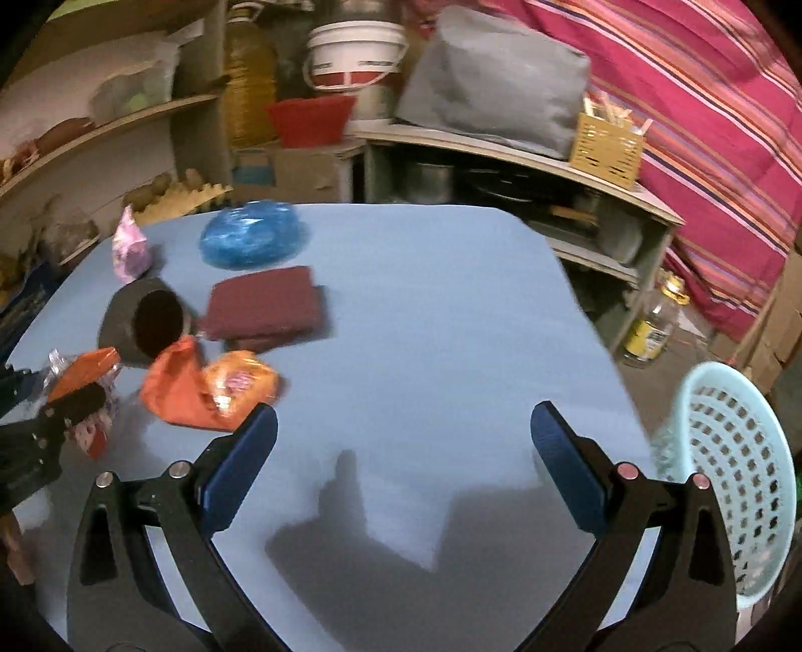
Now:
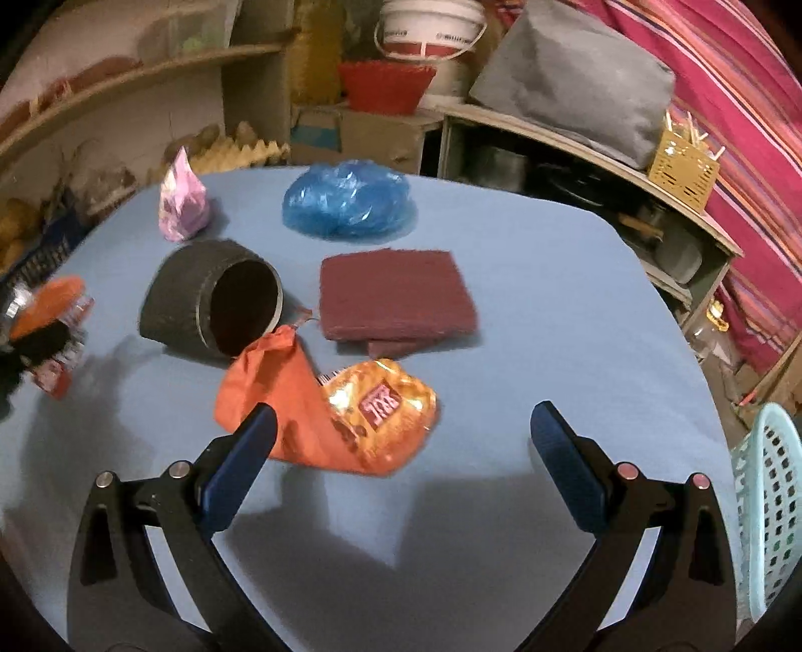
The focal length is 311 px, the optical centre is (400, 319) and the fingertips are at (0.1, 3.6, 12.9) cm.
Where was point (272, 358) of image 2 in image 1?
[177, 357]
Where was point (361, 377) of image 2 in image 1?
[226, 364]
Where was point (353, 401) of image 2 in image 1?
[220, 381]
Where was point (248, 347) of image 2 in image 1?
[163, 351]
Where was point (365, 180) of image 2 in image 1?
[256, 217]
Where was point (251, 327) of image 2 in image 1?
[170, 338]
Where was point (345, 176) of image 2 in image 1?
[242, 216]
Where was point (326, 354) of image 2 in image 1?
[215, 352]
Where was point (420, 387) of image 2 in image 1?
[264, 368]
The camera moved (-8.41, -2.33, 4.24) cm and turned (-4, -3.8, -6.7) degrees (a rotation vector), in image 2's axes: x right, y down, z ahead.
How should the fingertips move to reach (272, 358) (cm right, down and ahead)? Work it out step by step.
Same point in image 1: (177, 357)
Lens distortion: too large to triangulate
Depth by eye ≈ 14.6 cm
Right of the camera ≈ -6.4 cm
Down from the camera ≈ 2.0 cm
From the fingertips = (right, down, depth) - fingertips = (-6.4, 2.0, 14.6) - (0.1, 3.6, 12.9) = (-6.5, -1.6, 1.7) cm
Between the fingers? no
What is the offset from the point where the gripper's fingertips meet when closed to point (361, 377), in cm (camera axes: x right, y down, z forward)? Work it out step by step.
Same point in image 1: (226, 364)
Lens distortion: too large to triangulate
Depth by eye ≈ 14.2 cm
Right of the camera = (x - centre x) · depth / focal length = (361 - 400) · 14.2 / 311 = -1.8 cm
Down from the camera = (y - centre y) · depth / focal length = (377 - 319) · 14.2 / 311 = 2.6 cm
From the fingertips = (right, down, depth) - fingertips = (-1.8, 2.6, 14.2) - (0.1, 3.6, 12.9) = (-1.9, -1.0, 1.3) cm
Between the fingers? maybe
